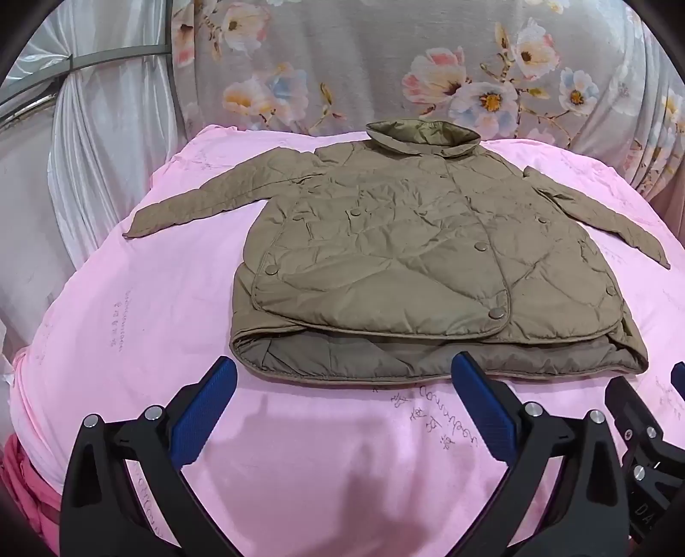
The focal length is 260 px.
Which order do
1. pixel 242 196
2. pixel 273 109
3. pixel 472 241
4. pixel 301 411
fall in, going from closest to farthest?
pixel 301 411, pixel 472 241, pixel 242 196, pixel 273 109

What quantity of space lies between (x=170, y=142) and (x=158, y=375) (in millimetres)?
676

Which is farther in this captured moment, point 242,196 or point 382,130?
point 382,130

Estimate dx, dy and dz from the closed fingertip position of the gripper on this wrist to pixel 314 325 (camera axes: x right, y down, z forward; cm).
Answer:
(-1.9, -0.1, 5.3)

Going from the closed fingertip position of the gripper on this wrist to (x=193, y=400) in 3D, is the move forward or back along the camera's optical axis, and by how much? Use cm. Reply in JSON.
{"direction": "back", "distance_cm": 5.9}

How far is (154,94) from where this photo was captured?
1.437ft

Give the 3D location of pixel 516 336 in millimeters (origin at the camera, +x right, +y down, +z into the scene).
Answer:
(127, 43, 160)

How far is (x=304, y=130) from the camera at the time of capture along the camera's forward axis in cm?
69.6

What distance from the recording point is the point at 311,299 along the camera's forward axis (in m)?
0.191

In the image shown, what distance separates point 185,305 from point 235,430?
0.155 metres

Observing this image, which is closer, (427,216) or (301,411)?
(301,411)

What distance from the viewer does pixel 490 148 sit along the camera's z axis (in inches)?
22.87

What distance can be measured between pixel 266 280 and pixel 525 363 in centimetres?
21.8

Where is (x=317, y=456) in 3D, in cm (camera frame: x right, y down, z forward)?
(-1.6, 11.5, 14.2)

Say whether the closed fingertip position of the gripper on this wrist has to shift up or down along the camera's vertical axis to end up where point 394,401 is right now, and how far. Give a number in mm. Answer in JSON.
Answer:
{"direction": "down", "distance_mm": 50}

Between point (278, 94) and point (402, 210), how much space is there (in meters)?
0.580

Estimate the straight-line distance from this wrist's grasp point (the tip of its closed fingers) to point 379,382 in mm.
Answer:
53

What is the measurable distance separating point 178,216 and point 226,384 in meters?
0.424

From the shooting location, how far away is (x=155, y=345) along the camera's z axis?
0.210 m

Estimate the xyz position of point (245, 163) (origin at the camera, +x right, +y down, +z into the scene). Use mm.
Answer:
(-193, -227, 470)

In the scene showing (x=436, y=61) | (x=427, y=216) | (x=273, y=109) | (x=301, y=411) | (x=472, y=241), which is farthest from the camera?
(x=273, y=109)

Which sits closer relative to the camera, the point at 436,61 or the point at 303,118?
the point at 436,61

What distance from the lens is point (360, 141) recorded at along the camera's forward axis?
0.557m

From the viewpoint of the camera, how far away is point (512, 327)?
0.543 ft

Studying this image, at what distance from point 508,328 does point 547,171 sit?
0.603 m

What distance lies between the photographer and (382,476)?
0.129 m

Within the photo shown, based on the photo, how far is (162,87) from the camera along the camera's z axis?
447mm
